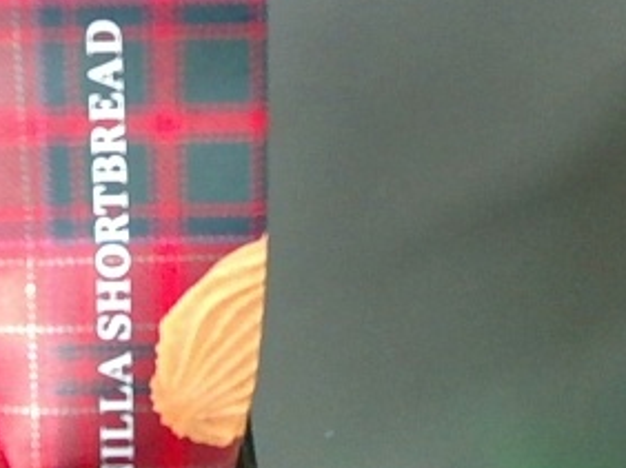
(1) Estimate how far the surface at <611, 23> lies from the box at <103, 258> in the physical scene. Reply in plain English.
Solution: Going straight from the box at <103, 258> to the surface at <611, 23> covers 534 millimetres.
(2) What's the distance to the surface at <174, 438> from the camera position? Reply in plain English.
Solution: Looking through the camera, the surface at <174, 438> is about 110 millimetres away.
